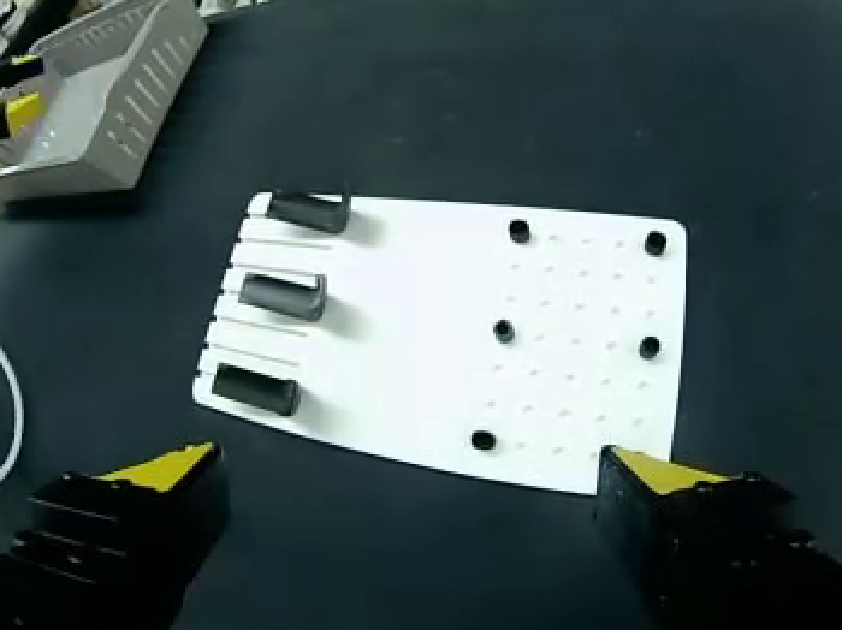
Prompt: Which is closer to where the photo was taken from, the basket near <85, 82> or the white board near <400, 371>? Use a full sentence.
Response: From the camera's viewpoint, the closer of the basket near <85, 82> and the white board near <400, 371> is the white board.

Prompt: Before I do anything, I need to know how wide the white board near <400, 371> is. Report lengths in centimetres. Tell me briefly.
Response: In reality, the white board near <400, 371> is 15.7 cm wide.

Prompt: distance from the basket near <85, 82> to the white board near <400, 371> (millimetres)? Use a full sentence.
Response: The basket near <85, 82> and the white board near <400, 371> are 621 mm apart.

